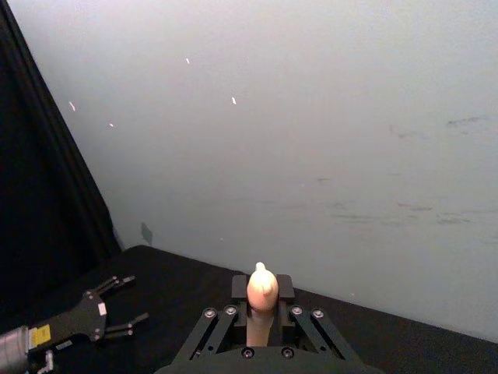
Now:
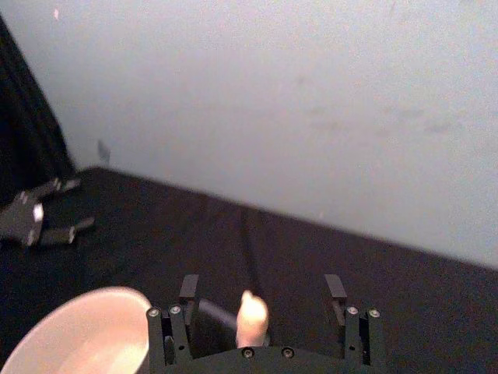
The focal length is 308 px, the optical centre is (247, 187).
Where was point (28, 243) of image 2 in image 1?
[95, 339]
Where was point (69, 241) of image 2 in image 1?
[128, 335]
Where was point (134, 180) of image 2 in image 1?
[175, 259]
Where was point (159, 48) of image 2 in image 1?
[197, 152]
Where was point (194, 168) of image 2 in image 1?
[230, 250]
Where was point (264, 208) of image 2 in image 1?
[297, 287]
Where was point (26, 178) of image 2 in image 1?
[78, 258]
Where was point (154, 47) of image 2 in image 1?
[193, 152]
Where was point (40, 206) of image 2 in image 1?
[103, 301]
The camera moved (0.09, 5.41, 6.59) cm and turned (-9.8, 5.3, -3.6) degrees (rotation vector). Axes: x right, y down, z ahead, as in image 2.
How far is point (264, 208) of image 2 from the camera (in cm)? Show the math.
Match in image 1: (297, 287)
Lens distortion: small
Without the rotation = (297, 287) rotated by (9.8, -5.3, 3.6) degrees = (262, 233)
Shift in y = 233 - 208 = 25 px
Pixels from centre = 233 - 187 = 46 px
Depth = (focal length × move down - pixels from centre × move ahead) / shift = (308 × 5.41 - 46 × 6.59) / 25 = (1666.28 - 303.14) / 25 = 1363.14 / 25 = 54.5 cm
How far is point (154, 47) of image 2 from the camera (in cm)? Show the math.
Match in image 1: (193, 152)
Lens distortion: small
Without the rotation = (193, 152) rotated by (9.8, -5.3, 3.6) degrees = (165, 91)
Shift in y = 91 - 47 = 44 px
Pixels from centre = 91 - 187 = -96 px
Depth = (focal length × move down - pixels from centre × move ahead) / shift = (308 × 5.41 - (-96) × 6.59) / 44 = (1666.28 - (-632.64)) / 44 = 2298.92 / 44 = 52.2 cm
